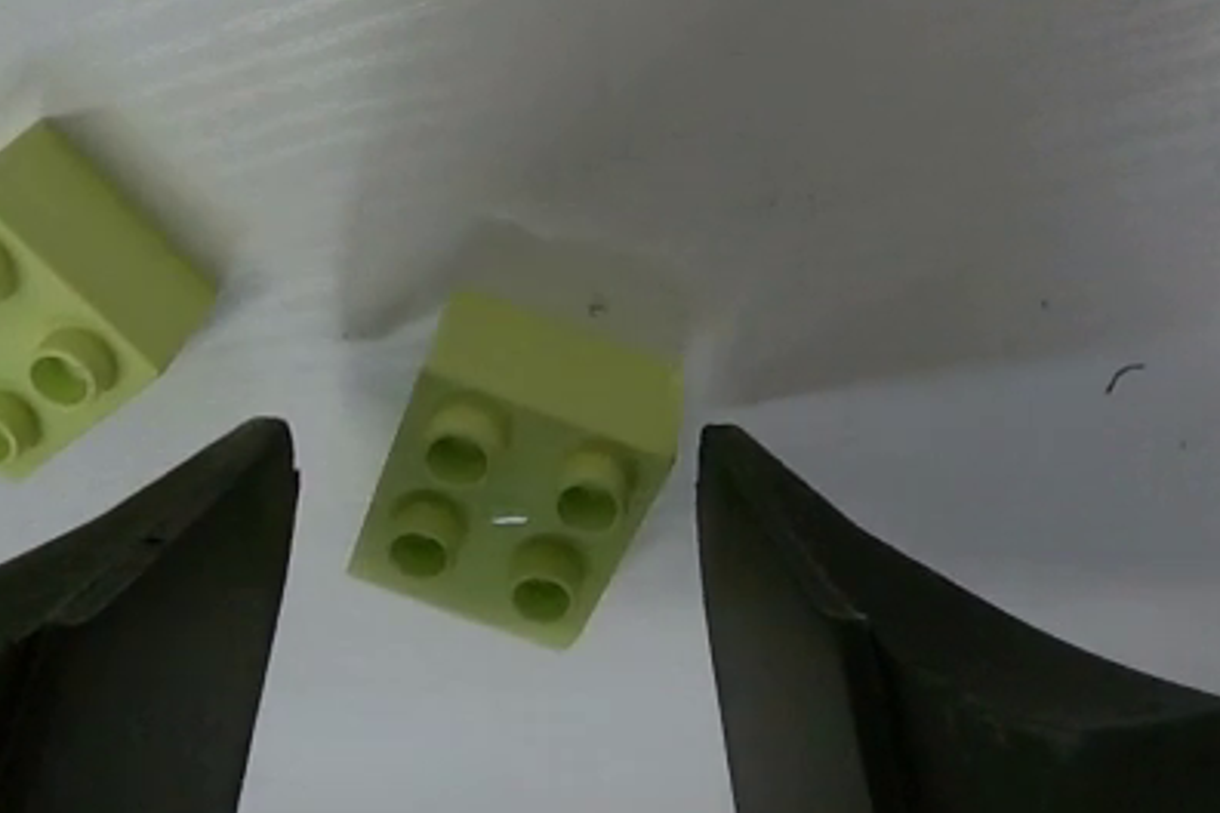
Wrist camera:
Teleop here, how wide is the lime green lego so I can set the jaws? Answer in cm.
3.1
